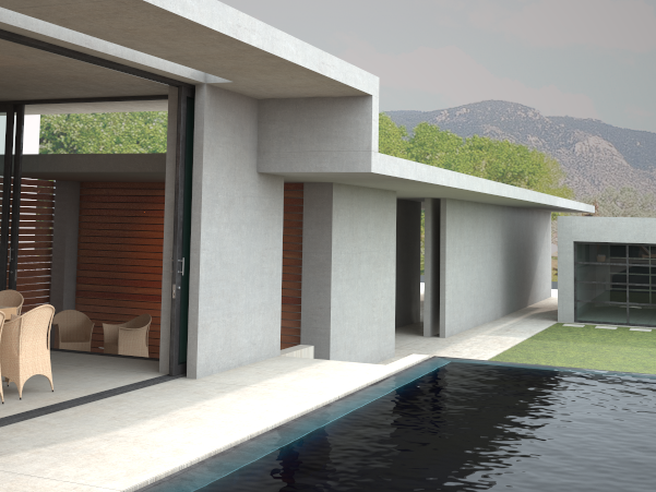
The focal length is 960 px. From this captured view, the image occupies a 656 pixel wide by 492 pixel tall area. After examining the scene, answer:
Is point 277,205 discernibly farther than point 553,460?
Yes

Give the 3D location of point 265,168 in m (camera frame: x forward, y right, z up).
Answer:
(11.94, -0.77, 0.96)

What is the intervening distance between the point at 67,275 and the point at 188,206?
6.27 m

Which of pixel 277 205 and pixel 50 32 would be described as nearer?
pixel 50 32

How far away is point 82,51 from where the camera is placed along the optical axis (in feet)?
28.5

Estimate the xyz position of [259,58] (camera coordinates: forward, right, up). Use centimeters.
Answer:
(895, -64, 176)

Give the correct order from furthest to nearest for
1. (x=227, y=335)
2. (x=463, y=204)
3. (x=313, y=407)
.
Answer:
(x=463, y=204)
(x=227, y=335)
(x=313, y=407)

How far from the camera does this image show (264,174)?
1222 cm

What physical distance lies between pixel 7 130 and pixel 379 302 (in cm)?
713

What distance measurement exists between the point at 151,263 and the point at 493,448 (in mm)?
9217

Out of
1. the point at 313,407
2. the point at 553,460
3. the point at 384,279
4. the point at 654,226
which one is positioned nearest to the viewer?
the point at 553,460

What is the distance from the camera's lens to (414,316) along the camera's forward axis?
2438 centimetres

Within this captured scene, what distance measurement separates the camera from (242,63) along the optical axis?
30.4ft

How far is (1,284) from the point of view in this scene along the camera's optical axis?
12.6 meters

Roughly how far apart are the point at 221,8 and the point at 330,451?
3609 millimetres

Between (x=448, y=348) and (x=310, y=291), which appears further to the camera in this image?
(x=448, y=348)

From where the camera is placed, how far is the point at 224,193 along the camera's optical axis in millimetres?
11177

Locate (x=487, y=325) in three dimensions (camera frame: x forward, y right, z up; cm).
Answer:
(2445, 388, -191)

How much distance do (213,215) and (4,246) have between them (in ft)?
11.2

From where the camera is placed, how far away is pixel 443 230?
833 inches

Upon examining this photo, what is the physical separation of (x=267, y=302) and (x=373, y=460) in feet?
17.1

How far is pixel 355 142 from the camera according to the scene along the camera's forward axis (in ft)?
37.8

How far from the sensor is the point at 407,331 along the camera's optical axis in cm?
2240
